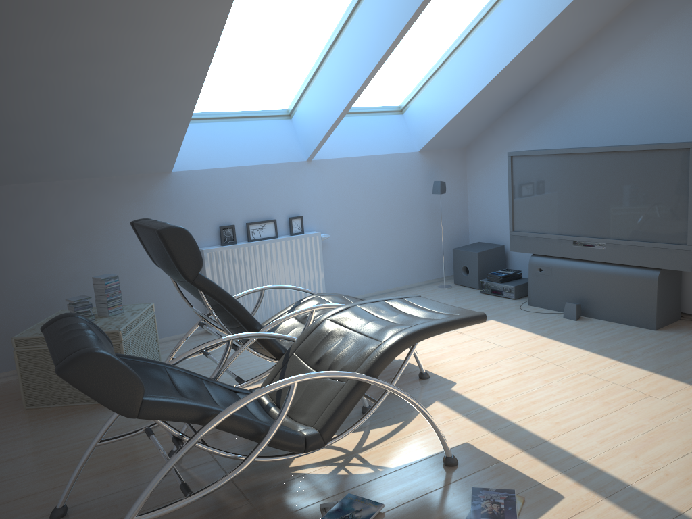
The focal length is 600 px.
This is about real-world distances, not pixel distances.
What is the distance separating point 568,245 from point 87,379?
4.32 m

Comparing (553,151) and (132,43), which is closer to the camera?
(132,43)

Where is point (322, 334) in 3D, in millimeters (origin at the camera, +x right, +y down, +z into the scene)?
(-124, 397, 3188)

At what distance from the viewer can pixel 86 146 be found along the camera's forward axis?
4.47 m

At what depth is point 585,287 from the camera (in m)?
5.17

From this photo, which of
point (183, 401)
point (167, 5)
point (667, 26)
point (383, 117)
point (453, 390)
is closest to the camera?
point (183, 401)

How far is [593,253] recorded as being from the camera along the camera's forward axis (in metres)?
5.09

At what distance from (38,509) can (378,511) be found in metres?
1.63

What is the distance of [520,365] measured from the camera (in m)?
4.20

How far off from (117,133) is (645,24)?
14.0 ft

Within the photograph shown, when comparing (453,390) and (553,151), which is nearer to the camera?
(453,390)

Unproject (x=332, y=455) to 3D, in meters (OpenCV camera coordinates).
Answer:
(-0.07, 1.03, 3.16)

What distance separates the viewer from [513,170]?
5.65m

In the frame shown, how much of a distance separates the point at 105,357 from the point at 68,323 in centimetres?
51

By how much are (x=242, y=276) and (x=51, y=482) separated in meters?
2.73

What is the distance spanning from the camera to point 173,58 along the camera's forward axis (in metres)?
3.83

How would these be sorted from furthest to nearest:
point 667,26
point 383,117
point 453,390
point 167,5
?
point 383,117
point 667,26
point 453,390
point 167,5

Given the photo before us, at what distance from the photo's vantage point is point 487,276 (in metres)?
6.19

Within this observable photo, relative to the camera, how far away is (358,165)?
6.22 meters

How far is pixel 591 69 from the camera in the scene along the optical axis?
538cm

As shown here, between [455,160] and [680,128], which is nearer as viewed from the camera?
[680,128]

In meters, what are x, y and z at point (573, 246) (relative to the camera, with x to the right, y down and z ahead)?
(1.99, -0.11, 5.24)

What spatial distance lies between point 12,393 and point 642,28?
5697 millimetres
